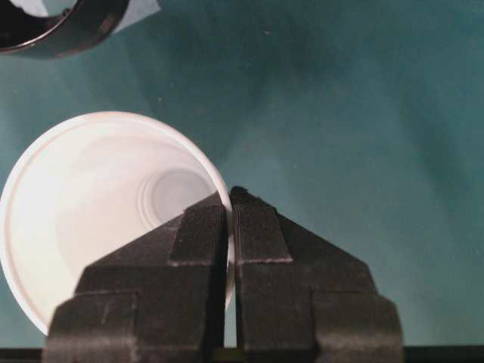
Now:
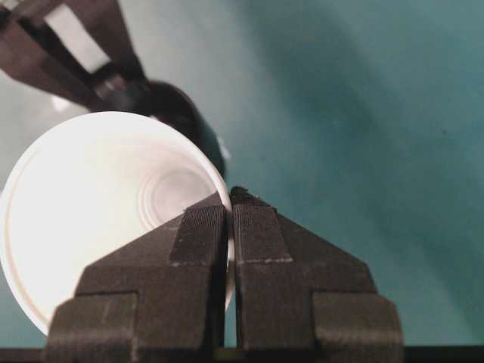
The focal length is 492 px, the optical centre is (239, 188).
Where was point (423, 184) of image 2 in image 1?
[454, 91]
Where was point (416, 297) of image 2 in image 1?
[415, 247]
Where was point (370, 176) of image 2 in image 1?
[379, 70]
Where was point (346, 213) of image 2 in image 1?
[337, 124]
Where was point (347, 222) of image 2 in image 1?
[336, 137]
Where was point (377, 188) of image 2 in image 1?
[387, 90]
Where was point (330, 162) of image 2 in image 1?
[322, 41]
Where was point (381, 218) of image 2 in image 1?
[386, 135]
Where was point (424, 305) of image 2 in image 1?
[424, 258]
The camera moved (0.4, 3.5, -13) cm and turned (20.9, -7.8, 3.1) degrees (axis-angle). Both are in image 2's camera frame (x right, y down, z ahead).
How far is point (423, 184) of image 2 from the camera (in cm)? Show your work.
Same point in image 1: (454, 91)
Lens distortion: small
Corrected for the turn = (454, 91) rotated by (-20.9, 7.8, -3.1) degrees = (536, 258)
Parallax in x = 536 − 423 = 113 px
Pixels from centre = 536 − 239 = 297 px
Depth = (focal length × move right − pixels from centre × move ahead) / parallax = (492 × 0.4 − 297 × (-13)) / 113 = (196.8 − (-3861)) / 113 = 4057.8 / 113 = 35.9 cm
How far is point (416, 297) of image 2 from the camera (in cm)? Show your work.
Same point in image 1: (415, 247)
Lens distortion: small
Corrected for the turn = (415, 247) rotated by (-20.9, 7.8, -3.1) degrees = (532, 444)
Parallax in y = 444 − 297 = 147 px
Pixels from centre = 444 − 188 = 256 px
Depth = (focal length × move down − pixels from centre × move ahead) / parallax = (492 × 3.5 − 256 × (-13)) / 147 = (1722 − (-3328)) / 147 = 5050 / 147 = 34.4 cm
